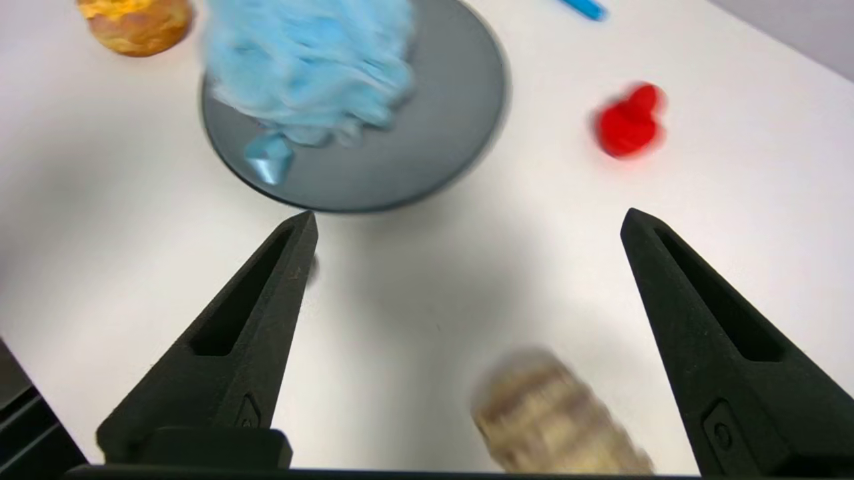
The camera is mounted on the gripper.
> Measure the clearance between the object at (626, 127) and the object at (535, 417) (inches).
6.6 inches.
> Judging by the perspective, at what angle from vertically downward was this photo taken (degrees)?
25°.
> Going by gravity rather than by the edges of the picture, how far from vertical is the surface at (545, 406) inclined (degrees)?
80°.
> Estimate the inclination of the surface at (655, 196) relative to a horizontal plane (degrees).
0°.
